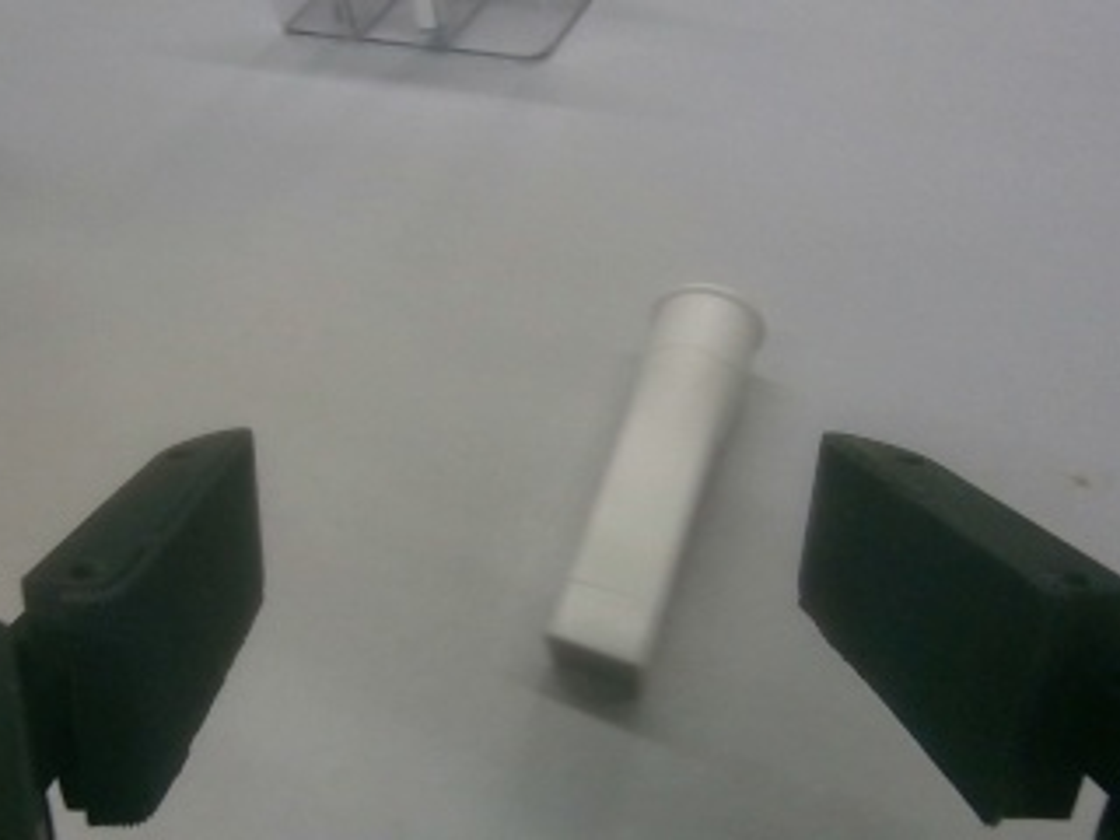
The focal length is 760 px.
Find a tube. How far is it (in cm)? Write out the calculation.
Position in the image: (663, 474)
Edges: (612, 460), (701, 491)
Apparent span = sqrt((701 - 612)**2 + (491 - 460)**2) = 94 px
Physical span ~ 1.9 cm
Distance = focal length * physical span / apparent span = 760 * 1.9 / 94 = 15.4 cm
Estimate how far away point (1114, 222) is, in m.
0.198
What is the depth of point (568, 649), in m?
0.141
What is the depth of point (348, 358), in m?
0.215
